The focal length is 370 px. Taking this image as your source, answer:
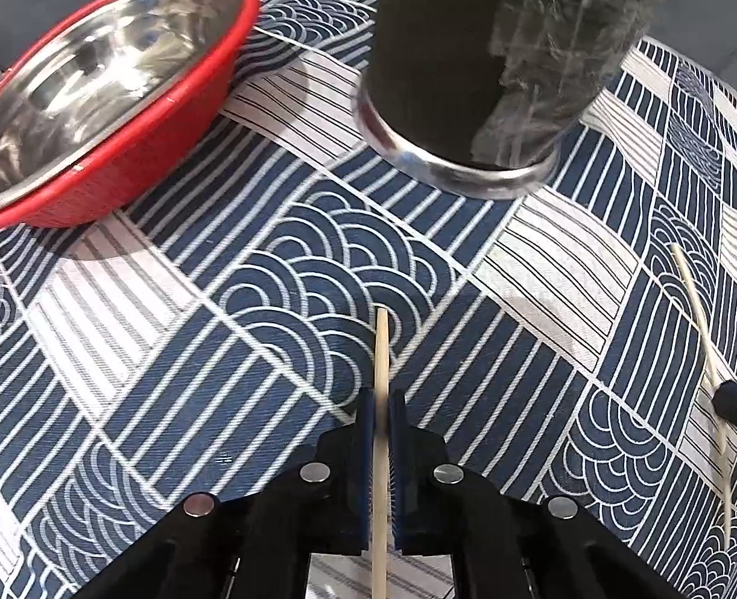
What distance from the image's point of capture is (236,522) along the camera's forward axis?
0.064 metres

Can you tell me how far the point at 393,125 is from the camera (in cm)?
15.4

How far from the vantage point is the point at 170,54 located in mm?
146

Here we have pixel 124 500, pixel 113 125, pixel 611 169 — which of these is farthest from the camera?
pixel 611 169

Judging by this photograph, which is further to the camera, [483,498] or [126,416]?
[126,416]

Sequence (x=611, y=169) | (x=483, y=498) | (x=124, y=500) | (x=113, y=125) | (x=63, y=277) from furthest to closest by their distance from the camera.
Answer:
(x=611, y=169)
(x=63, y=277)
(x=124, y=500)
(x=113, y=125)
(x=483, y=498)

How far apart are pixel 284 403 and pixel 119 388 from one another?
0.071m

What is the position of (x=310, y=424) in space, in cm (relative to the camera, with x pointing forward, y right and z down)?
(12.7, -2.1, 4.5)

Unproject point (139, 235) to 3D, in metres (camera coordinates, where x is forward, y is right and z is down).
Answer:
(0.143, -0.104, -0.030)

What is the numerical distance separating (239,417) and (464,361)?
0.087m

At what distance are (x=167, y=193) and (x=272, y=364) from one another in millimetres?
95

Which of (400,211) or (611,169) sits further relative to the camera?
(611,169)

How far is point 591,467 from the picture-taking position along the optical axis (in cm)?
12.8

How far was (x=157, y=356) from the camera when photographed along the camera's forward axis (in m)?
0.128

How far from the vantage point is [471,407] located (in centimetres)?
13.3

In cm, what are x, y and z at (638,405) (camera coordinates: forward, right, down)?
(13.8, 12.9, 5.0)

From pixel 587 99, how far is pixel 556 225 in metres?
0.067

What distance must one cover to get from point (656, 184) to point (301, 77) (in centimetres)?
23.4

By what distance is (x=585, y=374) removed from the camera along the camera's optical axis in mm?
140

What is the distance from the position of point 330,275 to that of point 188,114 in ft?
0.276

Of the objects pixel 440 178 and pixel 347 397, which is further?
pixel 440 178

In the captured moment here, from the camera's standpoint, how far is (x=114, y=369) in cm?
12.5

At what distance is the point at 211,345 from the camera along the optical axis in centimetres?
13.2
